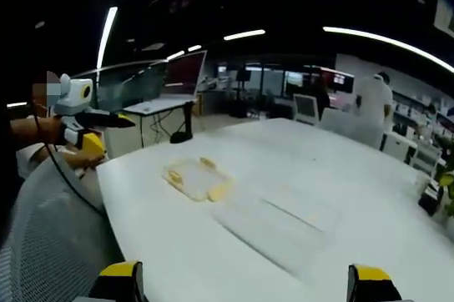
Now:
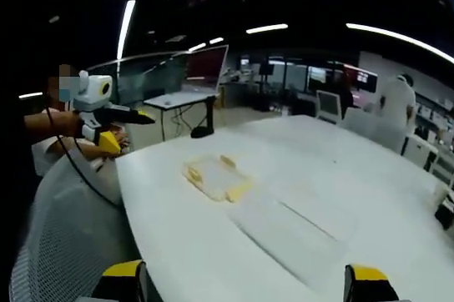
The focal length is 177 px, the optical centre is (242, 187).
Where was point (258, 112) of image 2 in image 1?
[235, 118]
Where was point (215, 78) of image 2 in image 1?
[193, 84]
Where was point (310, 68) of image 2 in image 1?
[286, 73]
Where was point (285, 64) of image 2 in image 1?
[261, 70]
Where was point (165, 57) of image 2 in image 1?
[144, 66]
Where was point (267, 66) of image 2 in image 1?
[244, 72]
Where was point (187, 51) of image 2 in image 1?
[165, 59]
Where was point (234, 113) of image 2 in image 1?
[211, 120]
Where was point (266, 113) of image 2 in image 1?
[244, 118]
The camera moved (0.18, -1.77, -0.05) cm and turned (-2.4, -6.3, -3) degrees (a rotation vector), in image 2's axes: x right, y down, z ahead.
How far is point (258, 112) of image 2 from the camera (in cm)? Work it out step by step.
Match in image 1: (235, 118)
Lens distortion: too large to triangulate
Estimated depth ≈ 440.9 cm
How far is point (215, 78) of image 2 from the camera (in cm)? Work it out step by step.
Match in image 1: (193, 84)
Lens distortion: too large to triangulate
Estimated depth ≈ 67.2 cm
